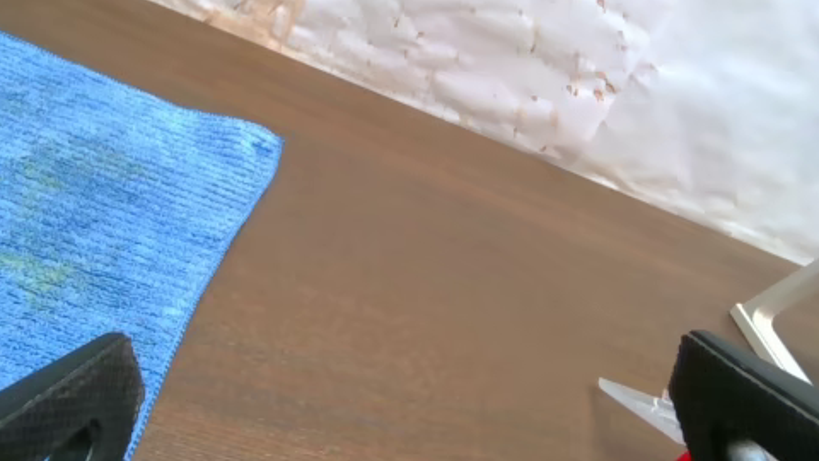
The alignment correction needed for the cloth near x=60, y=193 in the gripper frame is 20.1cm left and 8.1cm down.
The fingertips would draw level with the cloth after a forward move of 18.8cm.
